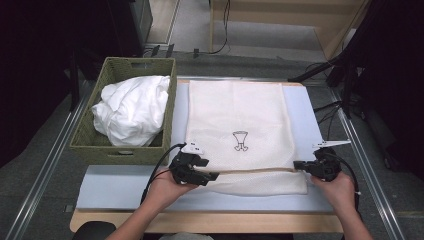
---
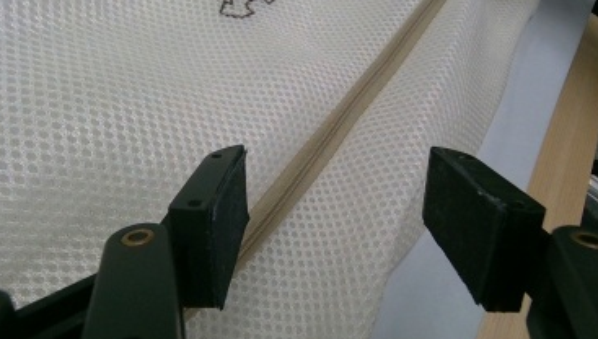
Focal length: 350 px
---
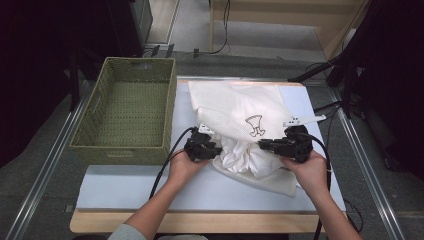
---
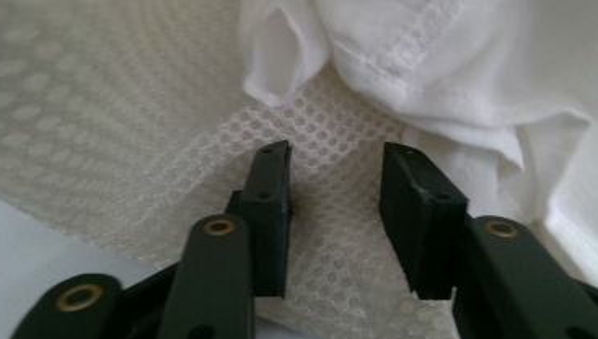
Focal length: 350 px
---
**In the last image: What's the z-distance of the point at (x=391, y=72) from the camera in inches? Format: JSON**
{"result_in": 3.9}

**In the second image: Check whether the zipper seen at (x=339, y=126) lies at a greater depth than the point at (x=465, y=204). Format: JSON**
{"result": true}

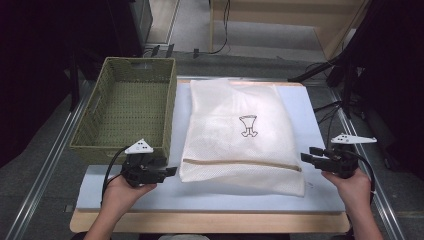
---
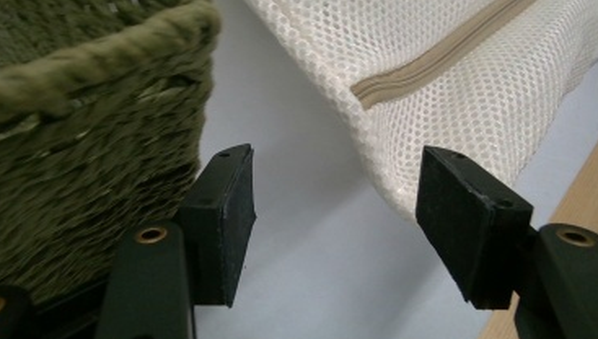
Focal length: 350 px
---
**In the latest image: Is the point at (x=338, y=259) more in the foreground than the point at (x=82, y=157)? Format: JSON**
{"result": false}

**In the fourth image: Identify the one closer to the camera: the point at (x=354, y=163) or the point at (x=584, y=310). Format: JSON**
{"result": "point at (x=584, y=310)"}

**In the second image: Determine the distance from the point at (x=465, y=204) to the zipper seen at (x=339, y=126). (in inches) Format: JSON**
{"result_in": 4.0}

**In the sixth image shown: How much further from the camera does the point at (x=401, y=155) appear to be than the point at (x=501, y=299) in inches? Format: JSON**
{"result_in": 3.2}

